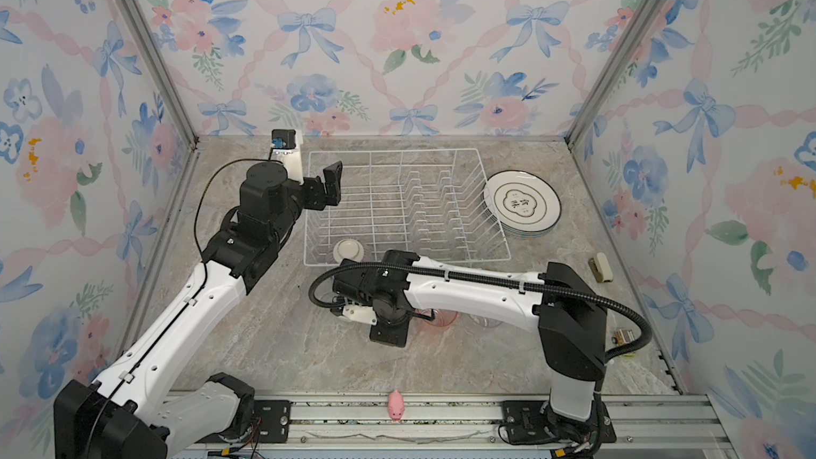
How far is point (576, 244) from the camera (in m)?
1.003
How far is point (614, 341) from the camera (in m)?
0.844
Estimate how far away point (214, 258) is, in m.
0.525
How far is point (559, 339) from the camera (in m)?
0.444
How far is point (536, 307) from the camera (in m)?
0.467
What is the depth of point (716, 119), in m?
0.771
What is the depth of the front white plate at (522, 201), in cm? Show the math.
Edge pixels: (485, 201), (559, 201)
Actual size ≈ 19.4 cm
Size in pixels = 559 - 485 = 74 px
Focal length ≈ 400 px
Distance = focal length · actual size / size in pixels = 400 · 19.4 / 74 = 104.9 cm
